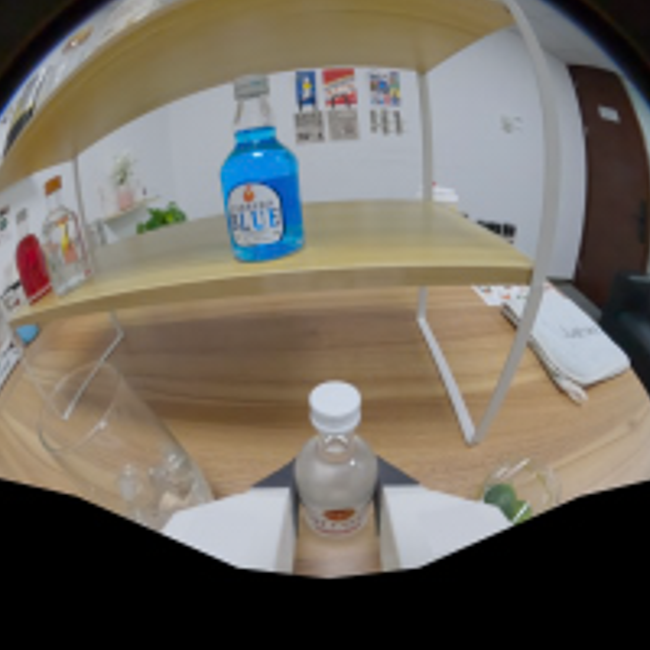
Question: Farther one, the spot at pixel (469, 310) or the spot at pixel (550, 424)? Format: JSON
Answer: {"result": "spot at pixel (469, 310)"}

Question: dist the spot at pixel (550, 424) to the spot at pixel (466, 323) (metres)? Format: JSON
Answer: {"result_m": 0.188}

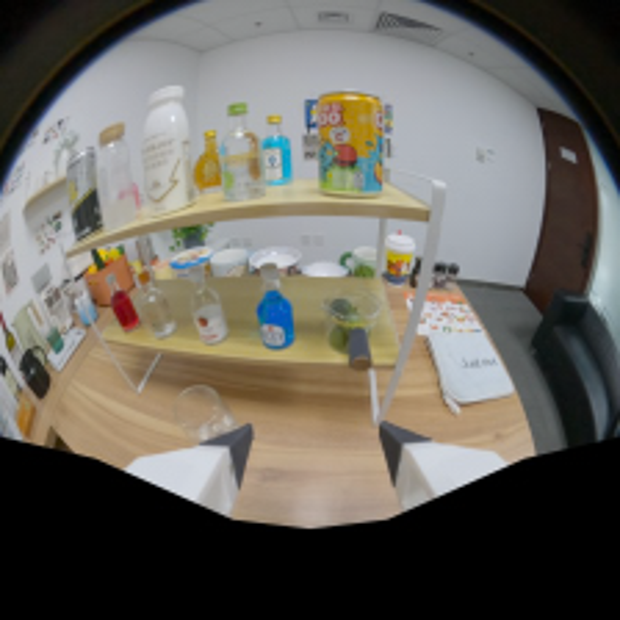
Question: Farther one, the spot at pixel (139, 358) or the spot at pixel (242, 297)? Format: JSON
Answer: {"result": "spot at pixel (139, 358)"}

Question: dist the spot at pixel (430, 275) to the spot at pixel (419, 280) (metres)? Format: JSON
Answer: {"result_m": 0.011}

